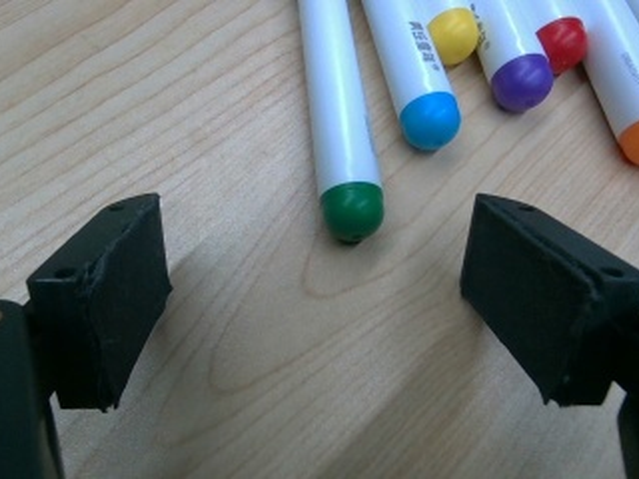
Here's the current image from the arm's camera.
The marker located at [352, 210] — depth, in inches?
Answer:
3.8 inches
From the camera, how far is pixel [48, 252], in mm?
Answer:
102 millimeters
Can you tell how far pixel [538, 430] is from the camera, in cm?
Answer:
9.4 centimeters
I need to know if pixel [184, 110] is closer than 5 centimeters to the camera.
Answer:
Nope
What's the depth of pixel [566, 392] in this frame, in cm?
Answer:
6.8 centimeters
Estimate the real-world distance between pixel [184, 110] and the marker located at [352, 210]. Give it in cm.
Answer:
6.0 centimeters
